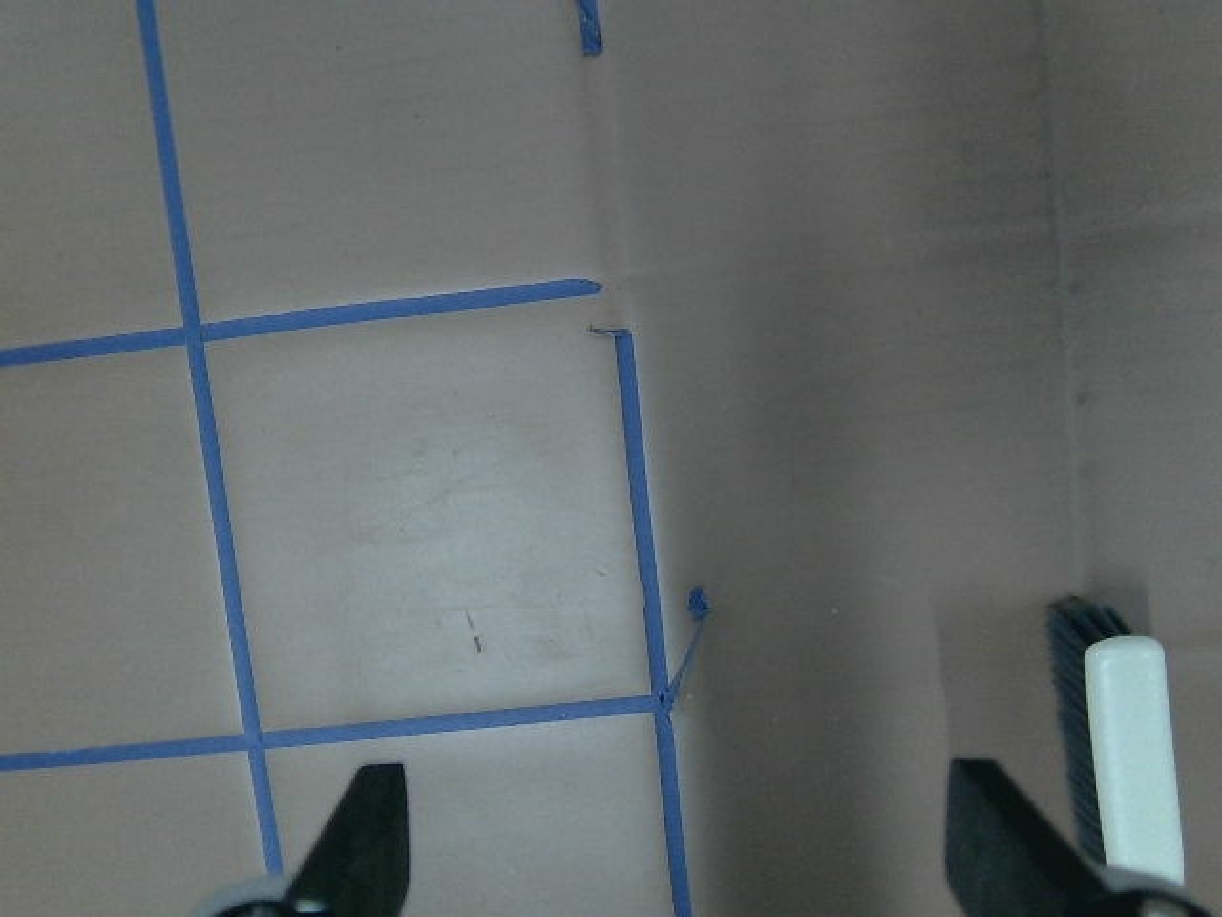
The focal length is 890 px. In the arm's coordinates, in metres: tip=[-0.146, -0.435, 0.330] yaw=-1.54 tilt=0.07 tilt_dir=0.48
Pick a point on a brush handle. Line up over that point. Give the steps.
Brush handle: at (1127, 667)
Where the gripper would land: (662, 534)
Offset right in the image ≈ 0.229 m
Offset up in the image ≈ -0.063 m
Image right, in the arm's axes = (cos(yaw), sin(yaw)) = (cos(-1.54), sin(-1.54)) = (0.031, -1.000)
Image up, in the arm's axes = (-sin(yaw), cos(yaw)) = (1.000, 0.031)
Move = offset right × image right + offset up × image up = 0.229 × (0.031, -1.000) + (-0.063) × (1.000, 0.031) = (-0.056, -0.231) m
Goal = tip + move = (-0.146, -0.435) + (-0.056, -0.231) = (-0.202, -0.666) m
Distance to move = √((-0.056)² + (-0.231)²) = 0.238 m
Lined up to begin with (within 0.02 m)? 0.238 ≥ 0.02, so no
